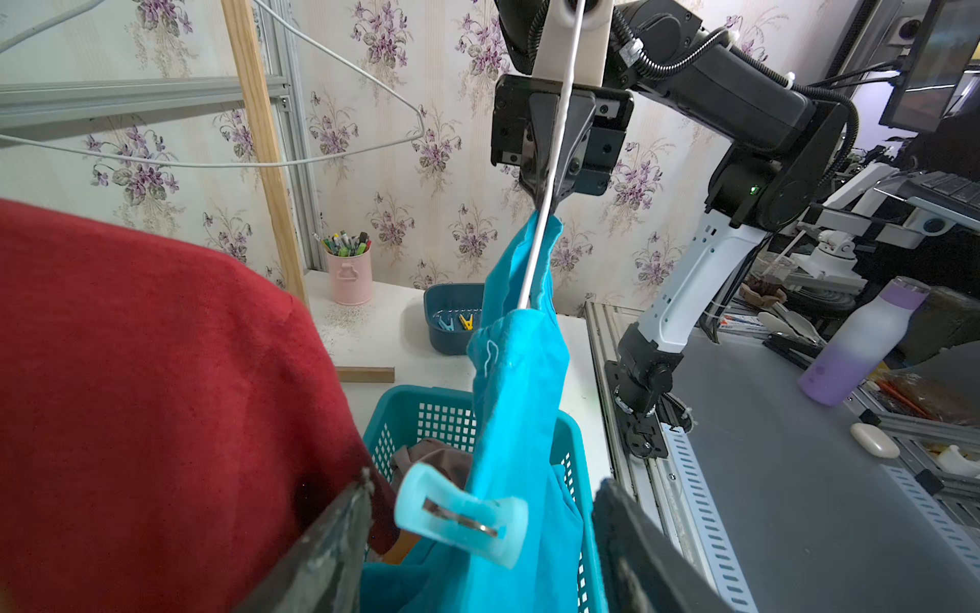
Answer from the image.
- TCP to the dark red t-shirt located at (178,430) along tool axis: 2.7 cm
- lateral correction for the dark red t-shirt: left
